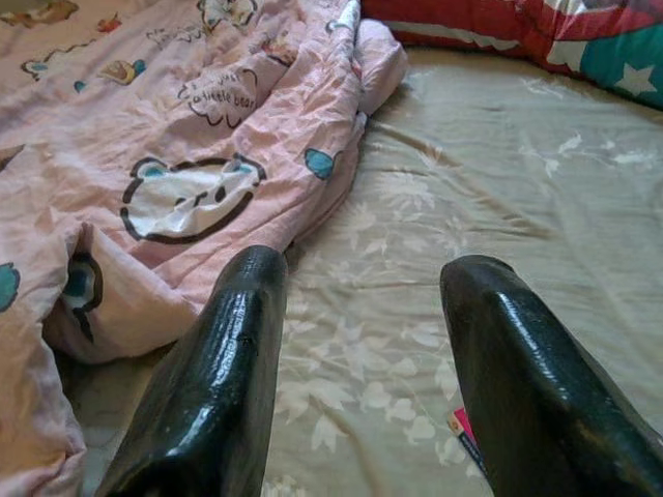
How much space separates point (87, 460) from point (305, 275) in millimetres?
253

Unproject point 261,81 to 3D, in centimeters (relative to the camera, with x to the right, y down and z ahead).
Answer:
(-11.7, -27.1, 66.5)

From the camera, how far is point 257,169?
0.516 meters

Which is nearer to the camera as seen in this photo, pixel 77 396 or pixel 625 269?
pixel 77 396

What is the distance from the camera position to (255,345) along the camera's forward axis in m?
0.065

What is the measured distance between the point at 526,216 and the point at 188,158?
1.488 ft

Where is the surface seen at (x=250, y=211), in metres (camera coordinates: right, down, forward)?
(-0.092, -0.042, 0.455)

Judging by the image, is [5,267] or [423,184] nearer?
[5,267]

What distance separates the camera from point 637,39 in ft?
2.210

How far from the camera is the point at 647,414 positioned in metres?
0.362

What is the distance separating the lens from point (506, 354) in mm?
68

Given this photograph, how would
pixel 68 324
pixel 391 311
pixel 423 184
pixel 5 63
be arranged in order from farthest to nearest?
pixel 5 63 → pixel 423 184 → pixel 391 311 → pixel 68 324

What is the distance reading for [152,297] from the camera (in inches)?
13.56

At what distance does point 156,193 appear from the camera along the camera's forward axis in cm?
49.0

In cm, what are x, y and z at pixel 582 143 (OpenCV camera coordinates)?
(39.7, -17.1, 66.0)

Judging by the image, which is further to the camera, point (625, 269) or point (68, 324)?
point (625, 269)

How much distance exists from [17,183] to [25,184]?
12 mm

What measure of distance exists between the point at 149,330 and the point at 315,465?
0.176 metres

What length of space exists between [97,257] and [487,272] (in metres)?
0.345

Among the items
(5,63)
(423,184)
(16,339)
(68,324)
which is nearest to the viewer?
(16,339)

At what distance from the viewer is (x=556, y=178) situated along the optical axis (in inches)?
23.69

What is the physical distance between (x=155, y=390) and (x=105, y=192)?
47.7cm

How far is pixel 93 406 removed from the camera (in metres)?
0.354
